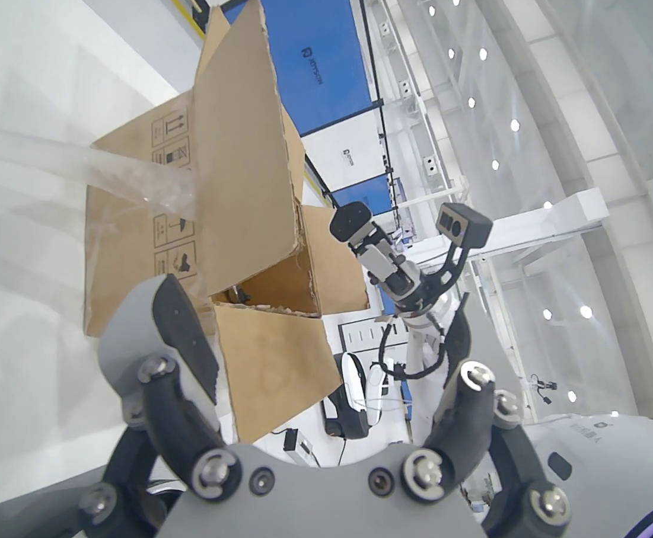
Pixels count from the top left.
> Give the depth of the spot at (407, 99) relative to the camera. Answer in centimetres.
584.6 cm.
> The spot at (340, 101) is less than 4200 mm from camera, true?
Yep.
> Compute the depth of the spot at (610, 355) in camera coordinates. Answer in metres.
4.308 m.
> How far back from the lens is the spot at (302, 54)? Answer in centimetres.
237.0 cm.
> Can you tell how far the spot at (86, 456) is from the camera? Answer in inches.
9.6 in.
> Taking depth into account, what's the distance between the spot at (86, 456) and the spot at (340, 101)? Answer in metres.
3.258 m.
